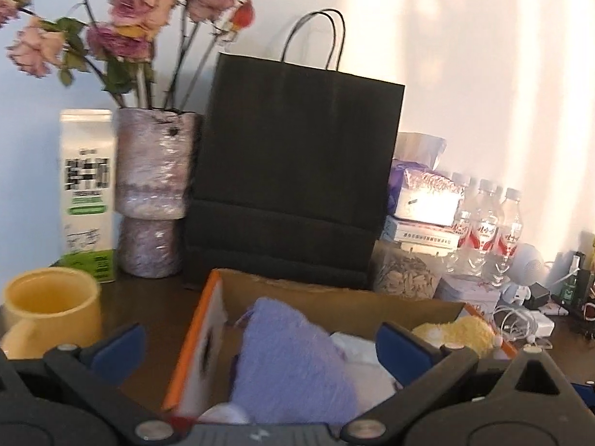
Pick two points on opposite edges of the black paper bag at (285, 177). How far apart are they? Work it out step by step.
Real size: about 25.5 cm
Endpoints: (196, 164), (387, 192)
Apparent size = sqrt((387 - 196)^2 + (192 - 164)^2) = 193 px
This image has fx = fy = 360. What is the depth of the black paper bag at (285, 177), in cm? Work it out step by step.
Distance from the camera = focal length * real size / apparent size = 360 * 25.5 / 193 = 47.6 cm
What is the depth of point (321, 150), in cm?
45.5
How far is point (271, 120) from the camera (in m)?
0.451
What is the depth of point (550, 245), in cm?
60.3
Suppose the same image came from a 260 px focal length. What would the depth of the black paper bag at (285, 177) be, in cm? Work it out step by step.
Distance from the camera = focal length * real size / apparent size = 260 * 25.5 / 193 = 34.4 cm
